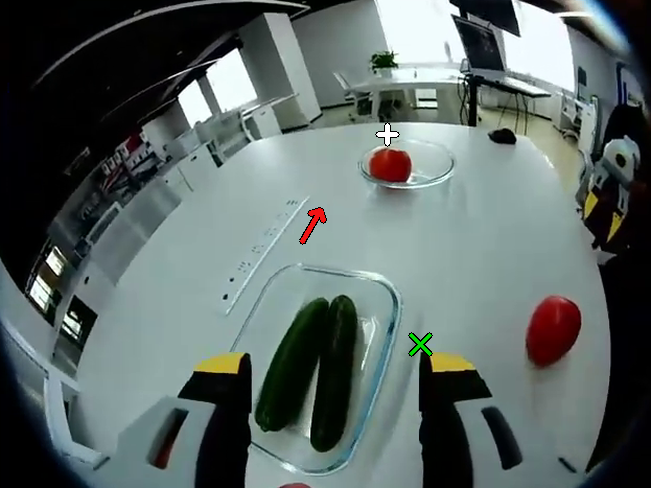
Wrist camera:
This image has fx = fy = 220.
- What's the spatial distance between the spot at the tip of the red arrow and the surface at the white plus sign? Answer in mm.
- 380 millimeters
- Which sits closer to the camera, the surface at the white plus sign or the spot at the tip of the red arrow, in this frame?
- the spot at the tip of the red arrow
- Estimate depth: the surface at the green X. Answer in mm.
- 199 millimeters
